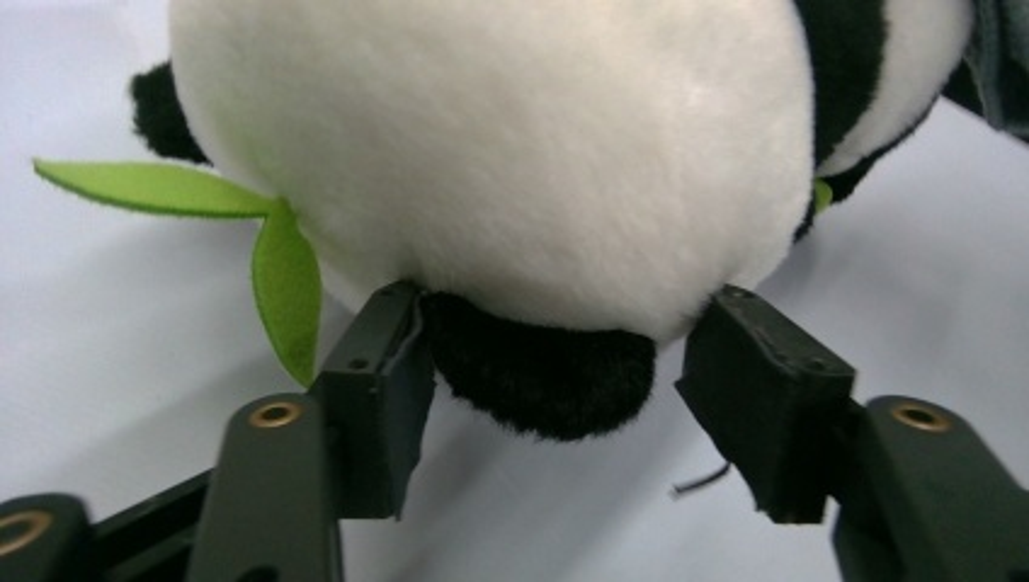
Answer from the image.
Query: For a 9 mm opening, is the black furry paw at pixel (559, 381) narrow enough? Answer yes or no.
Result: no
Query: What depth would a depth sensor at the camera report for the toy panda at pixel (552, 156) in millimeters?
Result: Estimated at 87 mm.
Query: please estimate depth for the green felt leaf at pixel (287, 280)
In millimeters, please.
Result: Depth: 95 mm.
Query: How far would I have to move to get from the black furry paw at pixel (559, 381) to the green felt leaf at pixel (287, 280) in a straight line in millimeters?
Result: About 53 mm apart.
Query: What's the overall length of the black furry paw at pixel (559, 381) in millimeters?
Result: It's 40 mm long.
